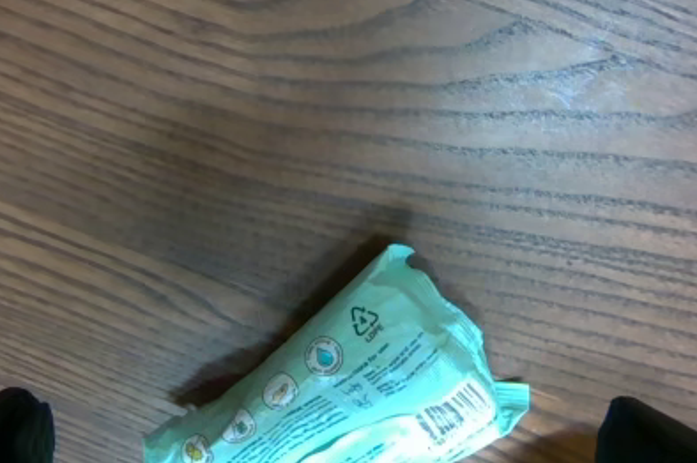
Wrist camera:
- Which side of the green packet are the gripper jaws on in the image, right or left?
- left
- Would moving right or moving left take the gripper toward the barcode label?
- right
